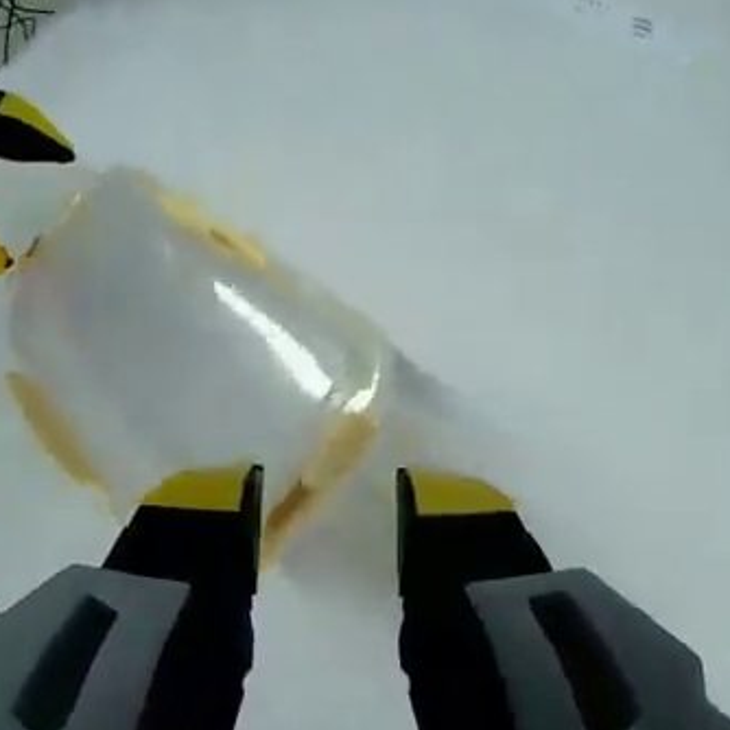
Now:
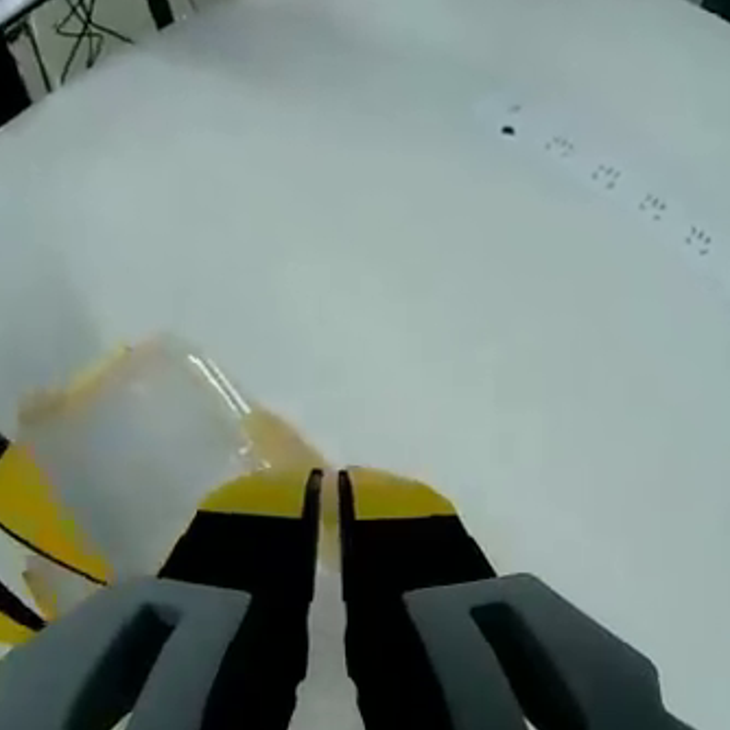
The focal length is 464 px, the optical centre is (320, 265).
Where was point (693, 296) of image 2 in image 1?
[629, 63]
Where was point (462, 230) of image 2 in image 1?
[391, 52]
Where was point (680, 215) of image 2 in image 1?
[601, 2]
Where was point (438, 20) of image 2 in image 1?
out of view
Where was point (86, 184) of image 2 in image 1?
hidden
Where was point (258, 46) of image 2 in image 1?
out of view
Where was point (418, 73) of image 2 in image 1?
out of view
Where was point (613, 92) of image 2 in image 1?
out of view
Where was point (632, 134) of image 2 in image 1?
out of view
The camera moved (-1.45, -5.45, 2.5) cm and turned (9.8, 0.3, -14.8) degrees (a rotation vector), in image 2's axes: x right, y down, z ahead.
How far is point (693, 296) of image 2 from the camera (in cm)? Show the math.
Same point in image 1: (629, 63)
Lens distortion: too large to triangulate
Depth ≈ 22.3 cm
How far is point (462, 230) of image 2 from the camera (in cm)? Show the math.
Same point in image 1: (391, 52)
Lens distortion: too large to triangulate
Depth ≈ 28.1 cm
